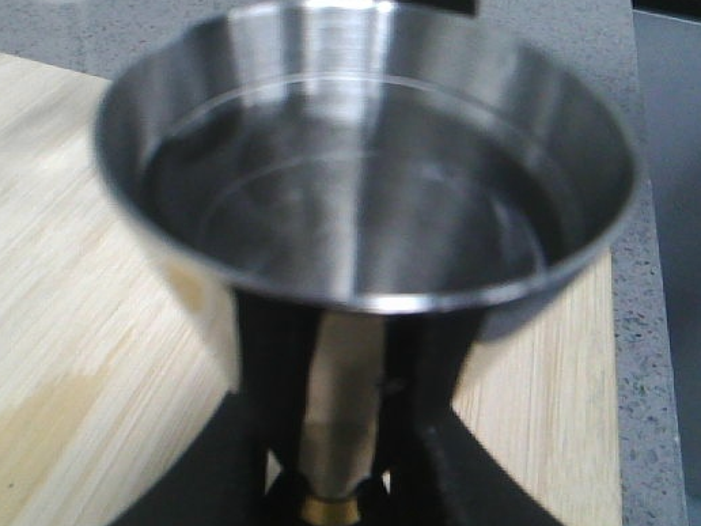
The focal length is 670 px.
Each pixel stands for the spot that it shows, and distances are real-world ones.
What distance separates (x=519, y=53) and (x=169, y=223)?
0.194 ft

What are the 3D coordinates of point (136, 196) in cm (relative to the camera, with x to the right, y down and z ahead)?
(-2.8, -0.9, 8.8)

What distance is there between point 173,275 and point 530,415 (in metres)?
0.146

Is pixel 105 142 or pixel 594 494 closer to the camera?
pixel 105 142

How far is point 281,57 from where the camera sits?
10.9 cm

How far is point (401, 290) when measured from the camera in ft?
0.392

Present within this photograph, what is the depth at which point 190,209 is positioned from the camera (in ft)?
0.346

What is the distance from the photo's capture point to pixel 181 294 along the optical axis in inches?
2.80

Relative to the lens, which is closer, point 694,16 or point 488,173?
point 488,173

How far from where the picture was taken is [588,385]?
0.656 feet

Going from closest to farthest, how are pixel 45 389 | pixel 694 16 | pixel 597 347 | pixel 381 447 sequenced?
1. pixel 381 447
2. pixel 45 389
3. pixel 597 347
4. pixel 694 16

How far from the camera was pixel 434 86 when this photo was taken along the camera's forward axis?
0.113m

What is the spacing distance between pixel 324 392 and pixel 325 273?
47 mm

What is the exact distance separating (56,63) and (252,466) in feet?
0.975

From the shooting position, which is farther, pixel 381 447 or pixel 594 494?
pixel 594 494

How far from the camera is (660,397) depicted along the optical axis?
8.68 inches

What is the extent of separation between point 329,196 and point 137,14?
0.314 metres

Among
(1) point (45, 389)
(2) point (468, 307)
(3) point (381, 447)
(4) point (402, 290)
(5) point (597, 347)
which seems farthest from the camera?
(5) point (597, 347)

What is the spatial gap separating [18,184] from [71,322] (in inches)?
2.73

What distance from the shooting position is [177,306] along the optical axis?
196mm

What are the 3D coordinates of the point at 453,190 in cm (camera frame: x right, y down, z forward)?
(1.8, -1.3, 11.7)

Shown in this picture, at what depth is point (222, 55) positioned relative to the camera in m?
0.103

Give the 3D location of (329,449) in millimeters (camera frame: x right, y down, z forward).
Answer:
(-3, 25, 92)
